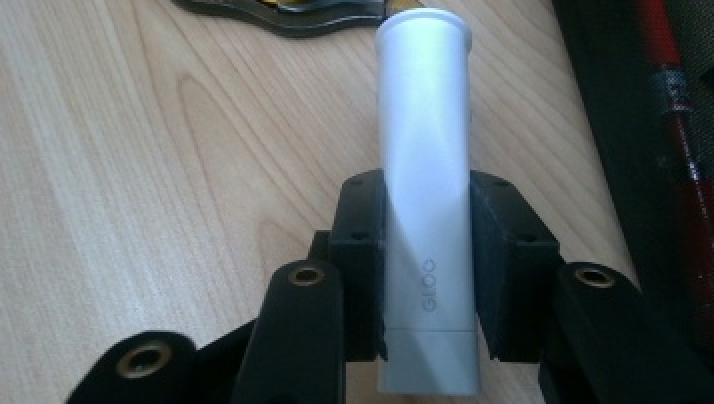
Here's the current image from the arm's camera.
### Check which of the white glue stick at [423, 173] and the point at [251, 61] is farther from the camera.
The point at [251, 61] is more distant.

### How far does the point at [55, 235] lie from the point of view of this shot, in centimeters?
It's roughly 12.2 centimeters from the lens.

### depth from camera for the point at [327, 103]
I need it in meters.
Roughly 0.139 meters from the viewpoint.

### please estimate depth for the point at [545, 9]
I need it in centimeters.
Looks like 15.8 centimeters.

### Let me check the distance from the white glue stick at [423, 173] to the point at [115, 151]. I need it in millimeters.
Looks like 95 millimeters.

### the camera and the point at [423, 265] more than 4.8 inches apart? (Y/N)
N

